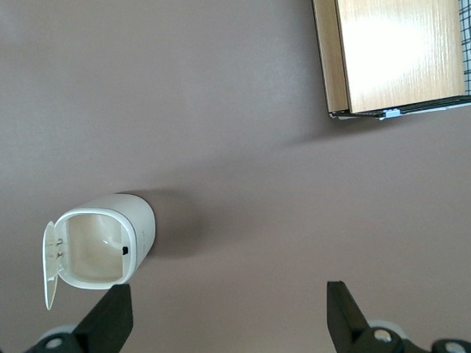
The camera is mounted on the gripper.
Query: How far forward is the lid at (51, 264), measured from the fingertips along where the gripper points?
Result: 30.5 cm
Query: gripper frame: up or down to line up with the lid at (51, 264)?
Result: down
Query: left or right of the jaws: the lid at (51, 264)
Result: left
